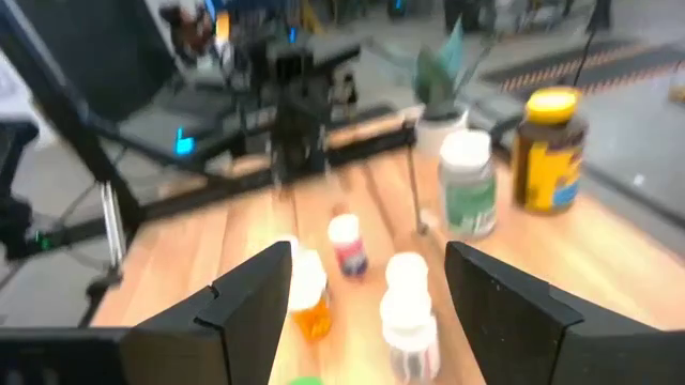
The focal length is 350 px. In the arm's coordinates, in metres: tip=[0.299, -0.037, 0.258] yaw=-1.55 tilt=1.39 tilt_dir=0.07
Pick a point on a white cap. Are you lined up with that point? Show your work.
White cap: at (465, 149)
Spot straight below the gripper: below the picture
Offset right in the picture: about 0.099 m
Offset up in the picture: about 0.260 m
Picture right, in the arm's axes = (cos(yaw), sin(yaw)) = (cos(-1.55), sin(-1.55)) = (0.021, -1.000)
Picture up, in the arm's axes = (-sin(yaw), cos(yaw)) = (1.000, 0.021)
Move = offset right * picture right + offset up * picture up = 0.099 * (0.021, -1.000) + 0.260 * (1.000, 0.021) = (0.262, -0.094) m
New position = tip + move = (0.299, -0.037) + (0.262, -0.094) = (0.561, -0.131) m
Distance to move = sqrt(0.262^2 + (-0.094)^2) = 0.278 m
Lined up (within 0.02 m)? 0.278 >= 0.02, so no
